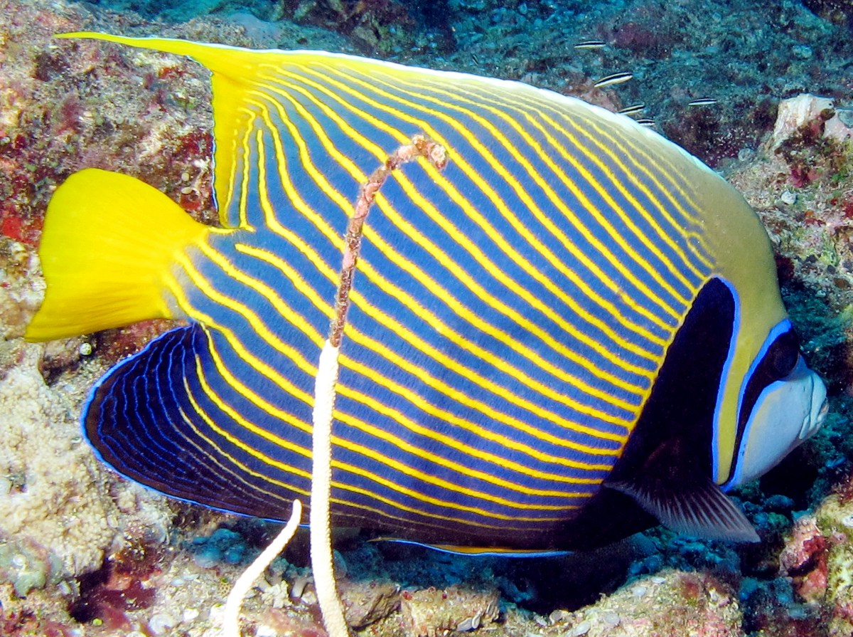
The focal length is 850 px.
Does a 9 centimeters opening suffice to grasp the angelfish body across its width?
Answer: No
please estimate depth for the angelfish body
Answer: 32.1 centimeters
In the real world, how long is the angelfish body?
Answer: 31.0 centimeters
